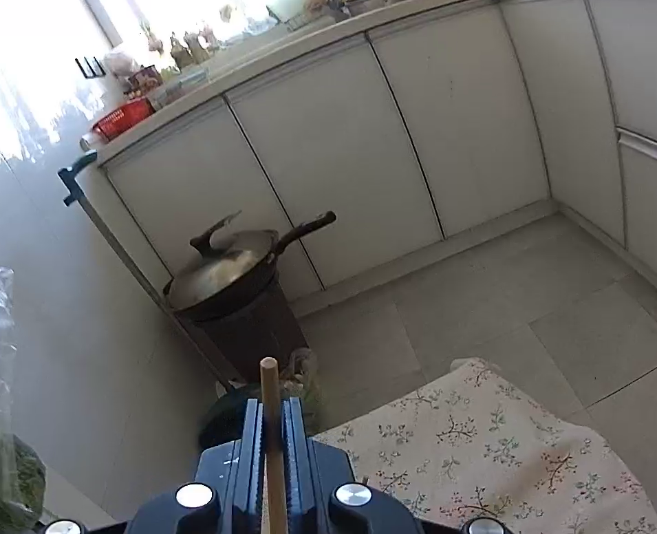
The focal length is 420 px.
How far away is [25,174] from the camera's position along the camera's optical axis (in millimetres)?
727

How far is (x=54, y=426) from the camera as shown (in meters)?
0.559

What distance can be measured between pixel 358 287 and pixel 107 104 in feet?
3.526

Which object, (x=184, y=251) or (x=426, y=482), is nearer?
(x=426, y=482)

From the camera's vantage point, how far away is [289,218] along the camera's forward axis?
1209mm

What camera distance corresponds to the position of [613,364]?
2.537 feet

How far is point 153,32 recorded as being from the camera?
1434 millimetres

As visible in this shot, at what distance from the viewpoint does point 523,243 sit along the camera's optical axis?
1264mm

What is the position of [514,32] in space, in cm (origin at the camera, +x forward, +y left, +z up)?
(97.7, -53.8, 66.2)

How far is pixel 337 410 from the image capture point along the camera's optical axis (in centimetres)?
101.3

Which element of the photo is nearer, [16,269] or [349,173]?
[16,269]

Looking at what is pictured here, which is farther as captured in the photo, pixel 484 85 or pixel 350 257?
pixel 350 257

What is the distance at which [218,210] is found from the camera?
3.834ft

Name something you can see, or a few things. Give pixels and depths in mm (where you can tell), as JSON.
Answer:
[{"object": "lidded wok", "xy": [227, 268], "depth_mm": 954}, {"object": "light wooden chopstick", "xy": [268, 378]}]

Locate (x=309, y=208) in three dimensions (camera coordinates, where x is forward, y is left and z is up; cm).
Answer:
(120.2, 5.3, 16.8)

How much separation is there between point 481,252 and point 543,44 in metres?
0.684

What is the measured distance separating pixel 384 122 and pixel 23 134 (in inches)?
36.00

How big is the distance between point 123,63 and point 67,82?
430 mm
